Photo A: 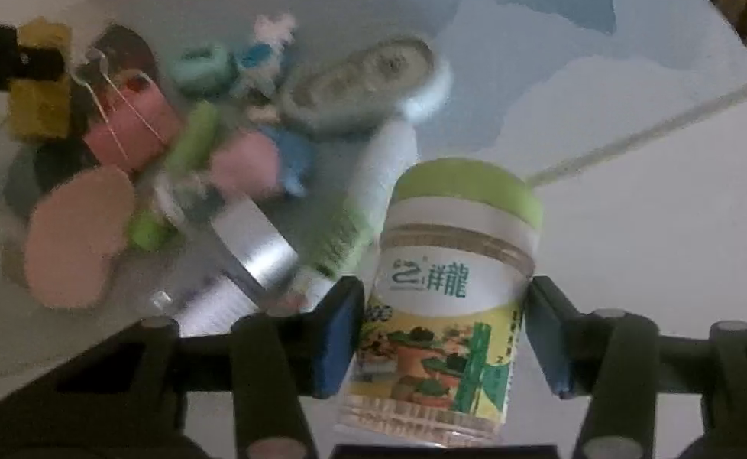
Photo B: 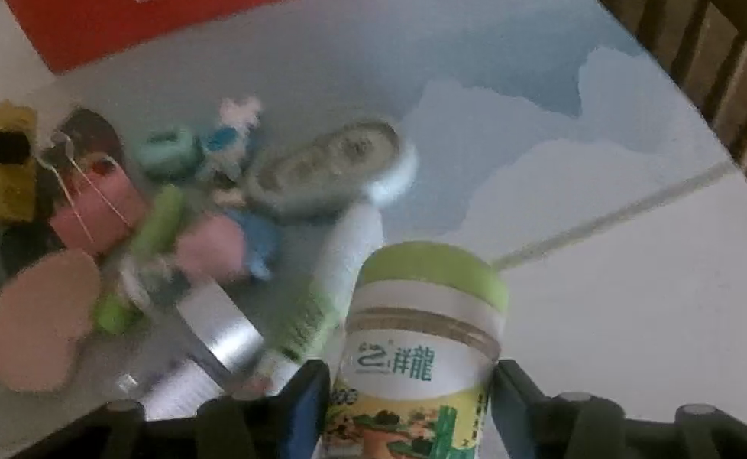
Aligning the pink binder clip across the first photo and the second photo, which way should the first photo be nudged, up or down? Down.
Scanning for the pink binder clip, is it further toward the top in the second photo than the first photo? No.
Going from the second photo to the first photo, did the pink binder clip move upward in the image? Yes.
